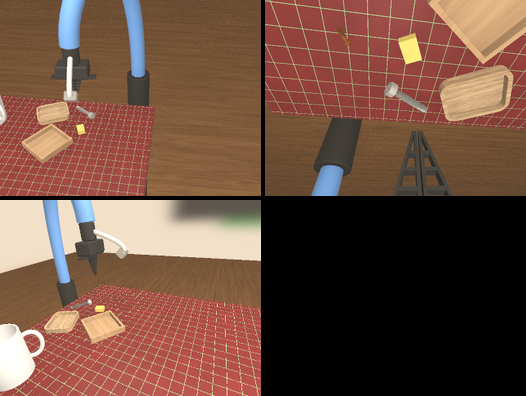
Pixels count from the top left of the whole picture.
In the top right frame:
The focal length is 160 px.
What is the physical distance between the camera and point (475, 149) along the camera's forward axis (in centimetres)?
196.6

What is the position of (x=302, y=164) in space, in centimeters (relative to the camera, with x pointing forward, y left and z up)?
(222.0, 123.4, -87.6)

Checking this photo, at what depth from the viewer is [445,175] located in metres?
2.46

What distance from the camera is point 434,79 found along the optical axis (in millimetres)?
246

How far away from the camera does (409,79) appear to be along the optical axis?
9.74 inches

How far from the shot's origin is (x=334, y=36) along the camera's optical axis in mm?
206

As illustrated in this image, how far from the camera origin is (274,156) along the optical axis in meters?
2.09

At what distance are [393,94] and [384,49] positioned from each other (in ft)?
0.21

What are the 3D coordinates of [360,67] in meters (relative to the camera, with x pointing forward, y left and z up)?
(0.235, 0.050, 0.043)

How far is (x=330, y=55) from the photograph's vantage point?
22.3 cm

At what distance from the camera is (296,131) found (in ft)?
5.71

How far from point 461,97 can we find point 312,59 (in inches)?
9.15

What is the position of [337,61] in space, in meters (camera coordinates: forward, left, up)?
(0.229, 0.079, 0.050)

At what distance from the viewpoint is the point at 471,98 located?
266mm
